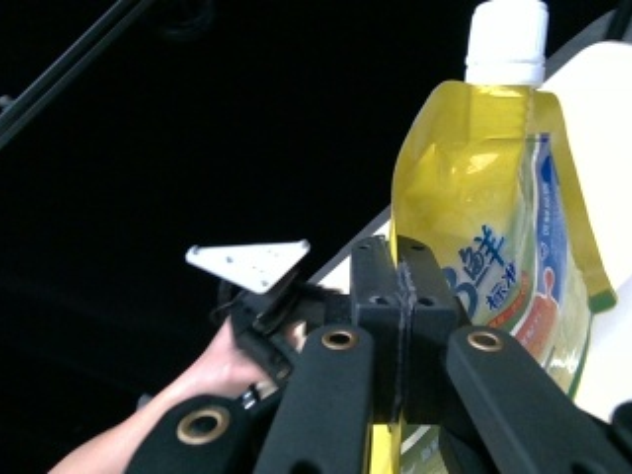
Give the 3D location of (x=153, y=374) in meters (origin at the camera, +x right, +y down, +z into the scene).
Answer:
(-0.500, 0.424, 1.356)

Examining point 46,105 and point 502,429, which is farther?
point 46,105

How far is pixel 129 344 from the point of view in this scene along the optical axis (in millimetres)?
1274

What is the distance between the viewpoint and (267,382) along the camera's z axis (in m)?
0.346

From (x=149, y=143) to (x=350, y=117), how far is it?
46.8 cm

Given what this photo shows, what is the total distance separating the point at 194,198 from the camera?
3.499 feet

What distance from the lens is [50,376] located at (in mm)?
1278

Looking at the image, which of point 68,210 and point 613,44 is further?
point 68,210

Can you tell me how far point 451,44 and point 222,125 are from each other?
58.2cm

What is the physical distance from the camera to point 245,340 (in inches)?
13.58

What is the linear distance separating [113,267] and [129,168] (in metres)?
0.283

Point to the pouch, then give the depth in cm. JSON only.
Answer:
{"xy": [488, 198], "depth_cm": 13.3}

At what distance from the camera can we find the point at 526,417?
0.051 metres

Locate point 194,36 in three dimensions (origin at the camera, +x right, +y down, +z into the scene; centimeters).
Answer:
(-24.2, -40.3, 87.7)

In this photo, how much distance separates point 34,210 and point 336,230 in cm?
72.3

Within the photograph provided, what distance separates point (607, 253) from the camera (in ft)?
1.161

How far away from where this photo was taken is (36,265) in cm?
108.3

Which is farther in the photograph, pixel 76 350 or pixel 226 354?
pixel 76 350
